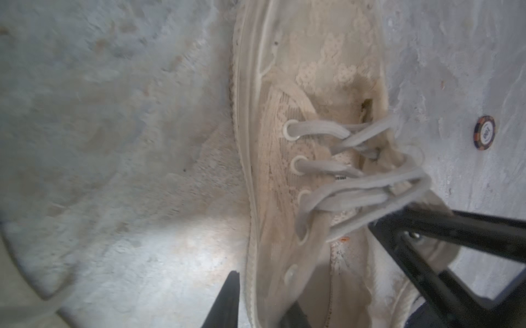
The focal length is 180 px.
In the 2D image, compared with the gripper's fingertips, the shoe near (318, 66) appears higher.
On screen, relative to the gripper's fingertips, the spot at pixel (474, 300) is lower.
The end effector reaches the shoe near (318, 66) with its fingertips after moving 3.7 centimetres to the right, 9.1 centimetres up and 5.9 centimetres forward.
